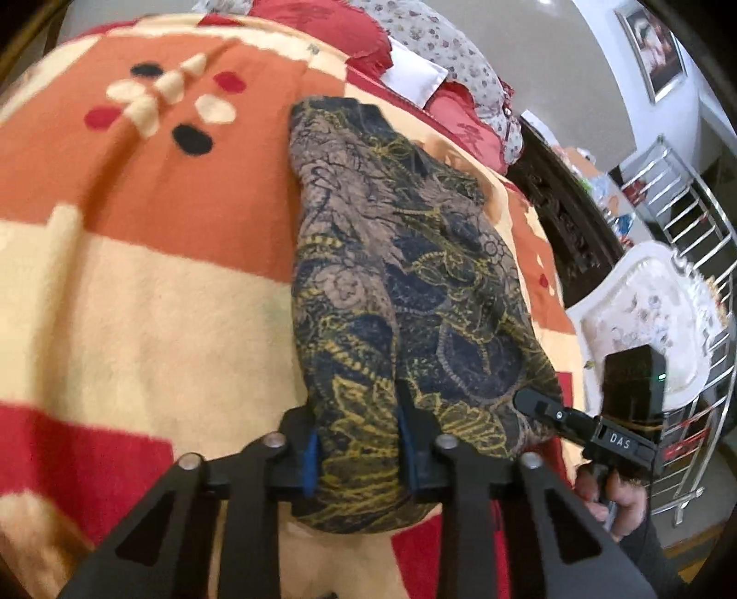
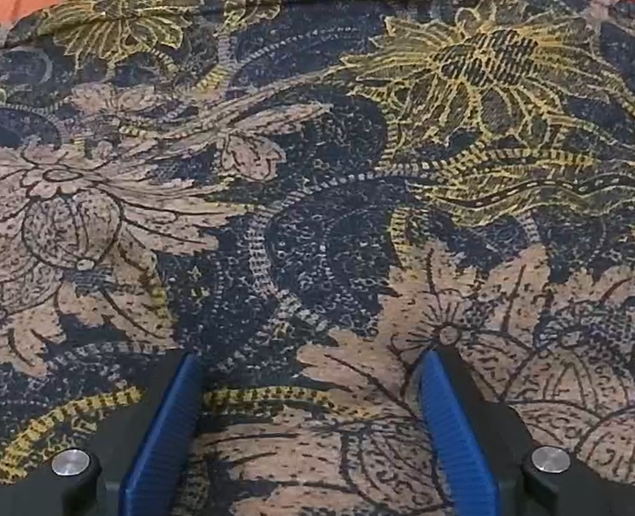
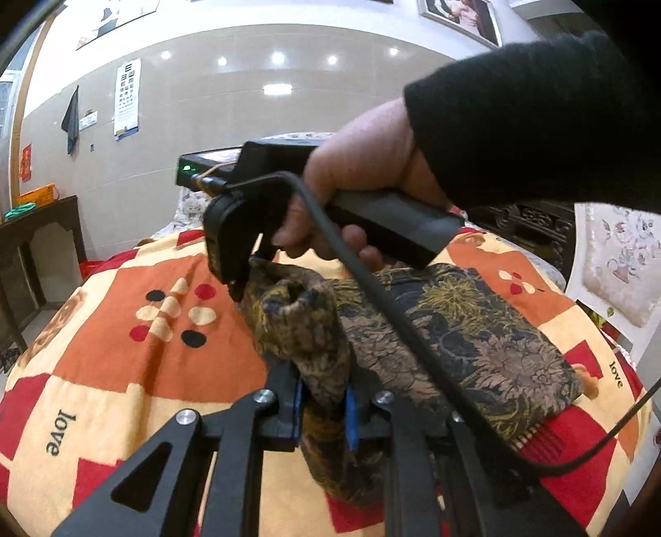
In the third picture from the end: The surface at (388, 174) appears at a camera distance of 19.2 centimeters.
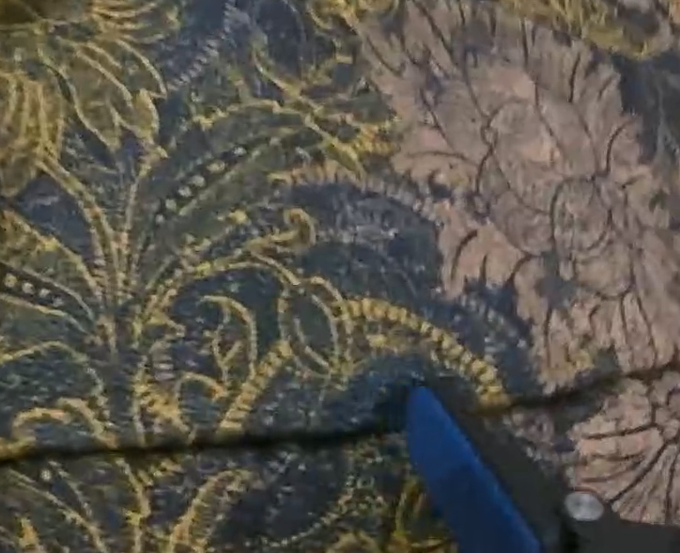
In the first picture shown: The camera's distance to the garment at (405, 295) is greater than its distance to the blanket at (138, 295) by 6.1 centimeters.
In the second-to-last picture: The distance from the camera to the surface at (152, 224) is 121.4 centimeters.
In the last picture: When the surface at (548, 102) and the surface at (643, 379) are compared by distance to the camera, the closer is the surface at (643, 379).
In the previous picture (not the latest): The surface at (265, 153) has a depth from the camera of 12.6 centimeters.
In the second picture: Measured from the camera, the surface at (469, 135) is 15.8 centimeters away.
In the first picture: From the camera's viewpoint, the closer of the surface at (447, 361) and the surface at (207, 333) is the surface at (207, 333).
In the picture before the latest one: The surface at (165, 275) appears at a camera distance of 34.2 centimeters.
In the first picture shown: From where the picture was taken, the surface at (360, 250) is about 12.7 centimeters away.
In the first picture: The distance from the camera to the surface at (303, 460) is 7.5 centimeters.
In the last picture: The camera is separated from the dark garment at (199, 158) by 13.4 centimeters.
